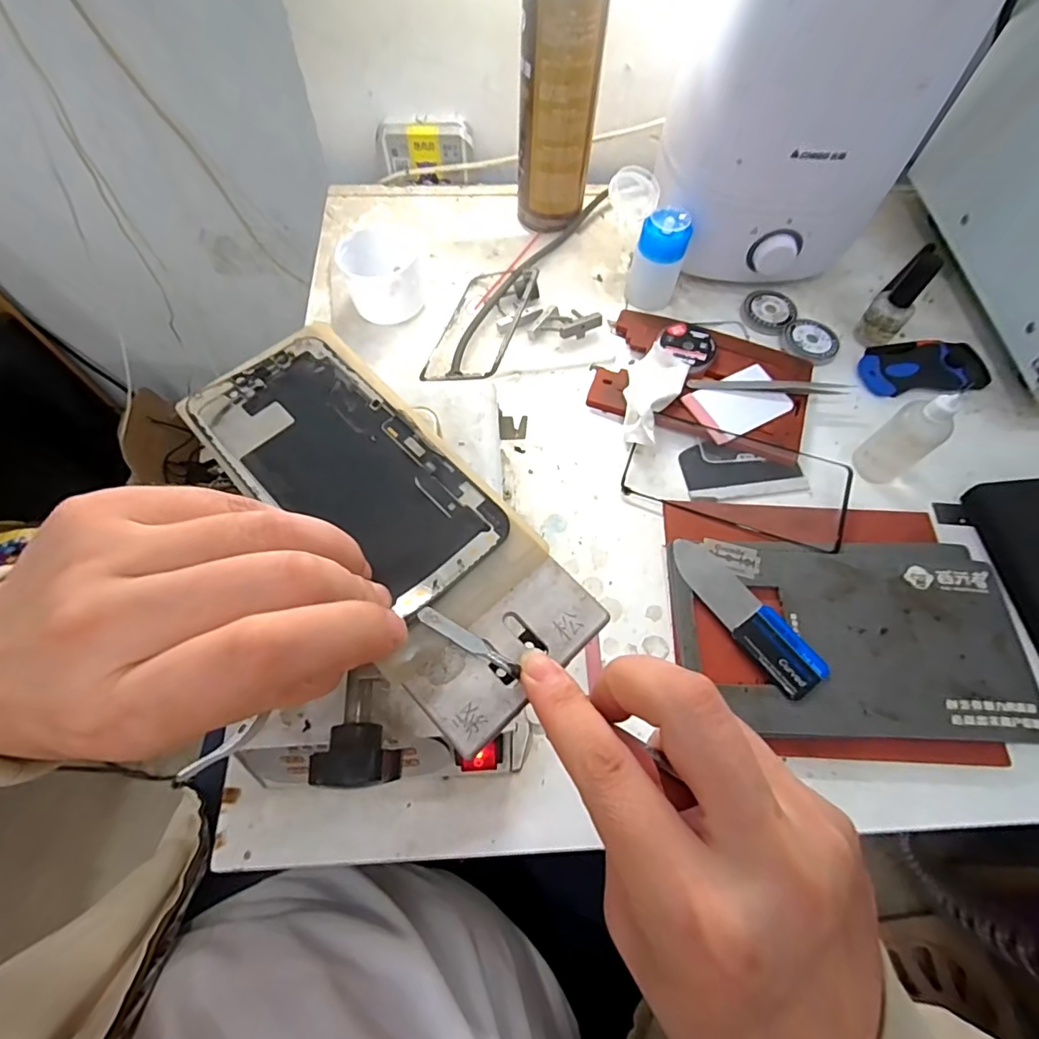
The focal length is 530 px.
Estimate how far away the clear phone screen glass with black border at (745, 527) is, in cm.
39.4
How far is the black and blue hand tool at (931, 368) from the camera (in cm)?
44.9
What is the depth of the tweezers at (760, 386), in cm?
42.5
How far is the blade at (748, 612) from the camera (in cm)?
35.0
